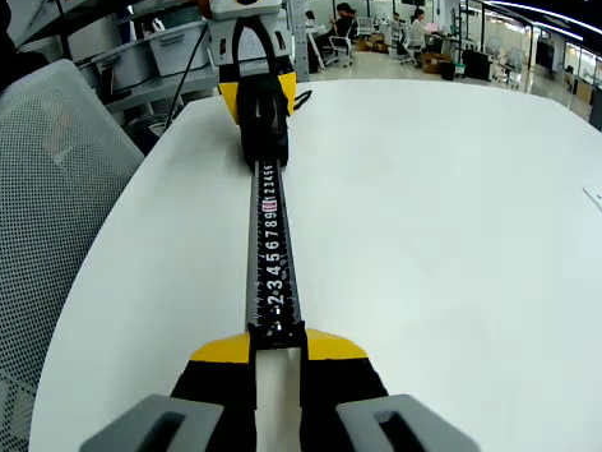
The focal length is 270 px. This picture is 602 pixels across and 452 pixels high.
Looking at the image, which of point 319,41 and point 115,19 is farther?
point 319,41

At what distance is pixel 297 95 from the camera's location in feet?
1.451

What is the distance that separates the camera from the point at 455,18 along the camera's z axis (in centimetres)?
324.3

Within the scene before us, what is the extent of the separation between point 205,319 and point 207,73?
1089 mm

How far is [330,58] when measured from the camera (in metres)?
3.683

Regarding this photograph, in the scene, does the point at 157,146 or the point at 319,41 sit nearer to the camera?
the point at 157,146

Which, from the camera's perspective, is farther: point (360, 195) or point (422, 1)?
point (422, 1)

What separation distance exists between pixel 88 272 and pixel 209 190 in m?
0.136

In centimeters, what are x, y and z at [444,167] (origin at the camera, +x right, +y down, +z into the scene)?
(14.9, -5.7, 24.6)

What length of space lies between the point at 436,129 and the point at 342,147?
150mm

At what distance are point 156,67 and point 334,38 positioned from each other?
360.9cm

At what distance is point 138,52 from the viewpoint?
93.8 cm

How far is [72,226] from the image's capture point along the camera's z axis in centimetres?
20.5

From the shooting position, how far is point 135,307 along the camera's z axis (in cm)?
15.0

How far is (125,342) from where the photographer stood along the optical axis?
13.0 cm

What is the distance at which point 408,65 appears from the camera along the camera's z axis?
3994 mm

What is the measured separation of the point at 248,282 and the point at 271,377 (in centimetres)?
5.7

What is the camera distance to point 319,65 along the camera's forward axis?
361.8 cm

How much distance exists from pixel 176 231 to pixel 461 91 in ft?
2.023

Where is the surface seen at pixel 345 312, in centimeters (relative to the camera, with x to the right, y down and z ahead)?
(2.5, 4.9, 14.6)

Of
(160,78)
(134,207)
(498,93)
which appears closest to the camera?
(134,207)

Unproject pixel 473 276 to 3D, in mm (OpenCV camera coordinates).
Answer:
(116, 35, 152)

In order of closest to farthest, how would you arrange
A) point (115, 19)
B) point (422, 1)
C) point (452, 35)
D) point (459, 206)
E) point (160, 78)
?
point (459, 206), point (160, 78), point (115, 19), point (452, 35), point (422, 1)
